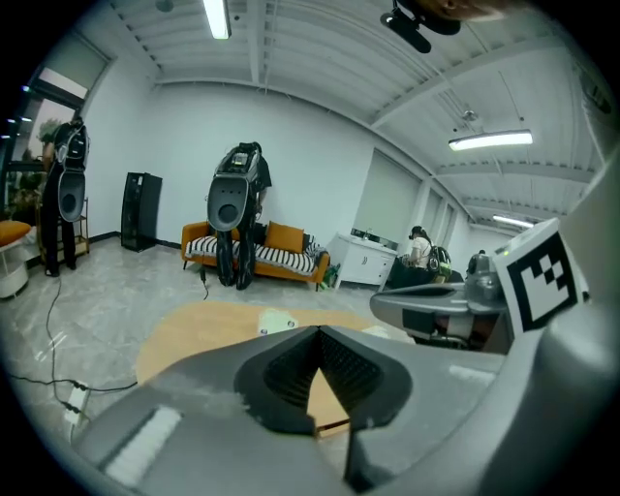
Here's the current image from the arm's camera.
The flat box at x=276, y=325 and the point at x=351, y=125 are 278.6 cm apart.
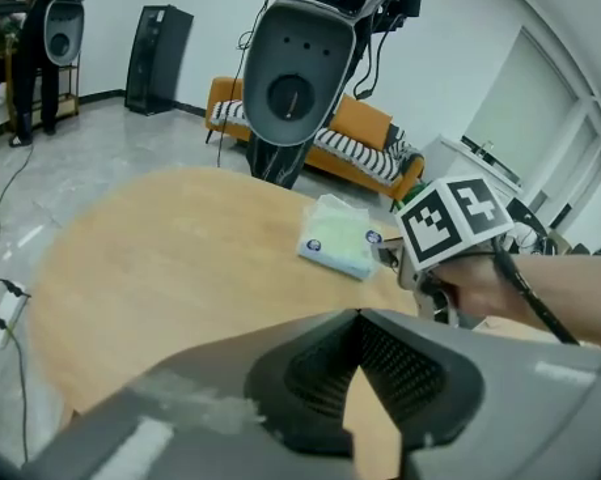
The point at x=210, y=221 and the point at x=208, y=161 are 120.0 cm apart.
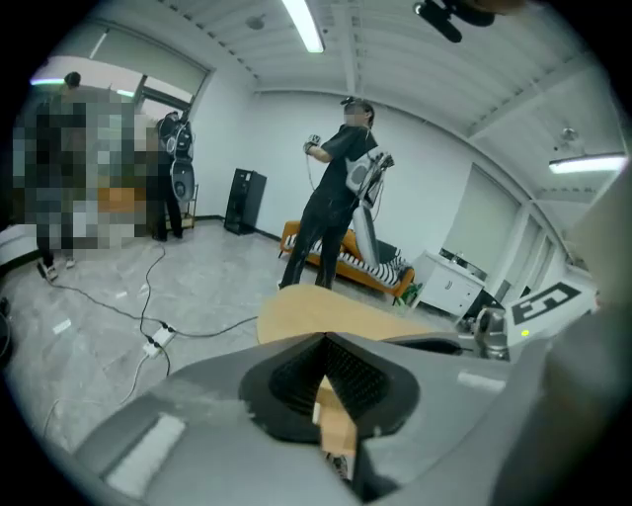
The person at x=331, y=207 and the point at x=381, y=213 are 139.7 cm apart.
